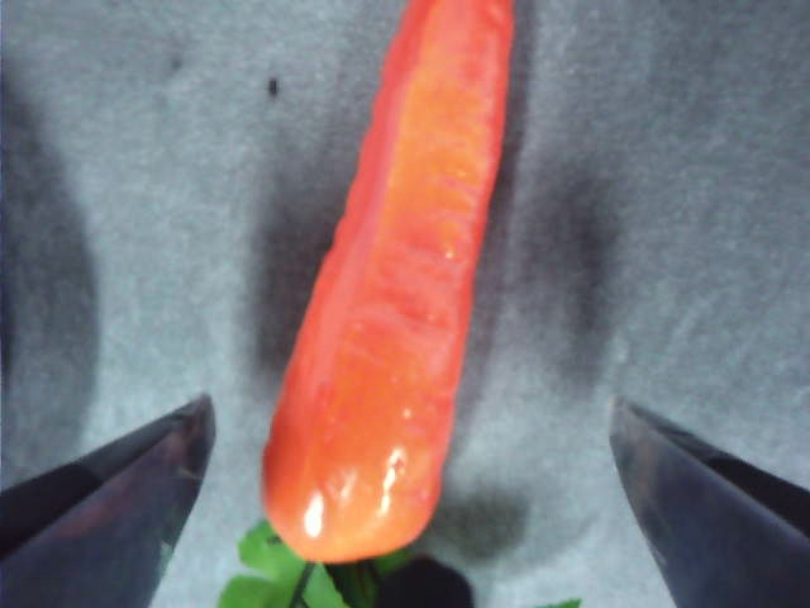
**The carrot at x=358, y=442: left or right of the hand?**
left

